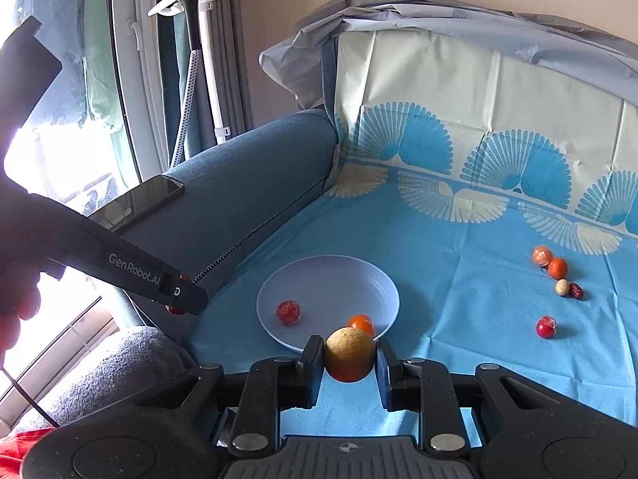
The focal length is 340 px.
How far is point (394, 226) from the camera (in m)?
0.663
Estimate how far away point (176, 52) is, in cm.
78.5
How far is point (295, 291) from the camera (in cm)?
49.9
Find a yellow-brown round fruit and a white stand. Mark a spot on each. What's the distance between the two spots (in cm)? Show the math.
Yellow-brown round fruit: at (350, 354), depth ≈ 12.5 cm
White stand: at (206, 57), depth ≈ 75.7 cm
Difference across the image ≈ 75.8 cm
Depth difference = 75.7 - 12.5 = 63.2 cm
Distance = √(difference across the image² + depth difference²) = √(75.8² + 63.2²) = 98.7 cm
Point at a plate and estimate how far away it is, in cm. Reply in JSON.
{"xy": [331, 276], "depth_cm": 52.8}
